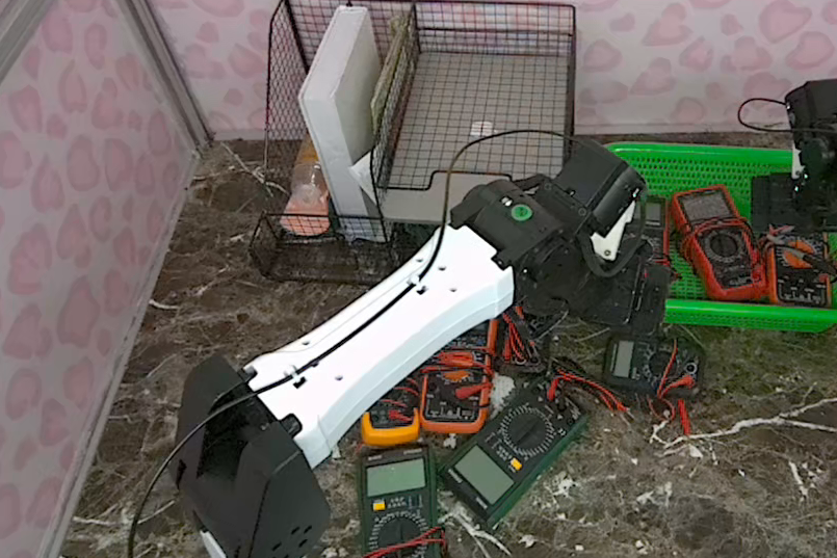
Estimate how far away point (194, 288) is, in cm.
105.6
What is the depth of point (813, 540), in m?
0.84
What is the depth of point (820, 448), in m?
0.90
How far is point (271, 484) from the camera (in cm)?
43.0
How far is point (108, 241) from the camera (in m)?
1.04
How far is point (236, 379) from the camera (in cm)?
46.7
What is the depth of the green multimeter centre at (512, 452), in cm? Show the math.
Endpoints: (482, 428), (543, 475)
True size ≈ 8.5 cm
Size in pixels = √((543 − 482)² + (475 − 428)²) = 77 px
Focal length ≈ 780 px
Depth = focal length × true size ÷ size in pixels = 780 × 8.5 ÷ 77 = 86.1 cm
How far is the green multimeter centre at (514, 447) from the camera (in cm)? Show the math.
Endpoints: (472, 501), (555, 393)
True size ≈ 15.0 cm
Size in pixels = √((555 − 472)² + (501 − 393)²) = 136 px
Depth = focal length × true size ÷ size in pixels = 780 × 15.0 ÷ 136 = 86.0 cm
